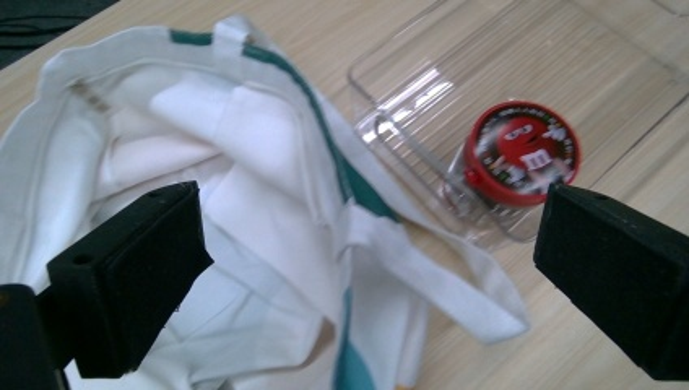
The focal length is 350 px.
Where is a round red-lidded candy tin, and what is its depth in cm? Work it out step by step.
Location: (522, 155)
Edges: (473, 131), (571, 179)
Apparent span = √((571 − 473)² + (179 − 131)²) = 109 px
True span ≈ 6.1 cm
Distance = focal length × true span ÷ apparent span = 350 × 6.1 ÷ 109 = 19.6 cm
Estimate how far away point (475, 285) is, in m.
0.263
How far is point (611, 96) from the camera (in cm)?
30.6
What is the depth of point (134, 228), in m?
0.068
